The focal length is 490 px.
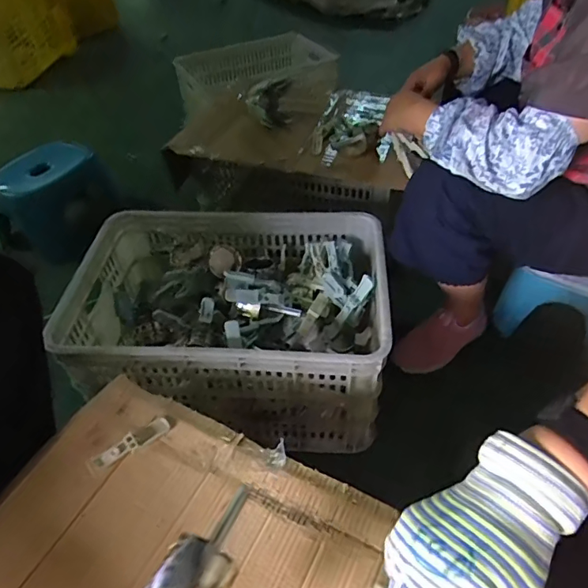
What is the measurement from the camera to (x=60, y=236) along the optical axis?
1.359 meters

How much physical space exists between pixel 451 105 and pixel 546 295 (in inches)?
15.96

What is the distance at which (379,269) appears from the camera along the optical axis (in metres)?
0.830

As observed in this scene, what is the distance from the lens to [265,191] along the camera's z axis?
1.187 meters

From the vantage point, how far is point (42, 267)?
53.90 inches

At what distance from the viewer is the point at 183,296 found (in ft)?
3.075

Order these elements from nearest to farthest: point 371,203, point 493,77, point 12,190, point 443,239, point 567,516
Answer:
point 567,516, point 443,239, point 493,77, point 371,203, point 12,190

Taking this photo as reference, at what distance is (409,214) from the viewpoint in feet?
2.543

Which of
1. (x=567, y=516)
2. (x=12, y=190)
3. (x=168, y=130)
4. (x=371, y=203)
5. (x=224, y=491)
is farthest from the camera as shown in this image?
(x=168, y=130)

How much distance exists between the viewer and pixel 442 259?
31.89 inches

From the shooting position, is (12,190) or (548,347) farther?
(12,190)

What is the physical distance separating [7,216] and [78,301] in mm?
657

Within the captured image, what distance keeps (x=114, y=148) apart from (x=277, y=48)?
766mm

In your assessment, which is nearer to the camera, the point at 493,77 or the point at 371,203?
the point at 493,77

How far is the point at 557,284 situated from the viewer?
0.875m

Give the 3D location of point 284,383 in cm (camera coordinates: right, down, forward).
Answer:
(-1.4, 14.0, 76.2)

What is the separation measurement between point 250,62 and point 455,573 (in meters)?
1.927

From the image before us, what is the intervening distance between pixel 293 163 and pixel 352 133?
16.1 centimetres

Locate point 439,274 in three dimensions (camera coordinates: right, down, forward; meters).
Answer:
(0.249, -0.033, 0.841)

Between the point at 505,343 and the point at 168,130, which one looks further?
the point at 168,130

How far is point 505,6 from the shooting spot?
183.1 centimetres

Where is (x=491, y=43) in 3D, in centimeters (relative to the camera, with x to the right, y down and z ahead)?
(39.1, -49.8, 97.0)

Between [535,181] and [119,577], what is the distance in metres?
0.690
